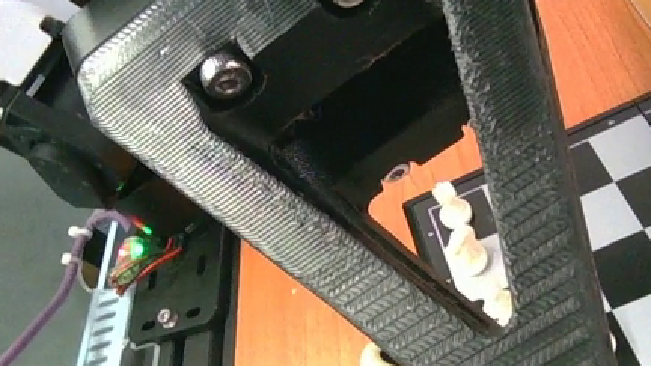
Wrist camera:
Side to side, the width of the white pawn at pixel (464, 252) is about 2 centimetres.
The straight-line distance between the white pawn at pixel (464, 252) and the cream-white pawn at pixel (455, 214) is 3 centimetres.
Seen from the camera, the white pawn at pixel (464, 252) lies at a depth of 30 centimetres.
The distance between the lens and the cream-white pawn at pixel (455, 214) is 32 centimetres.
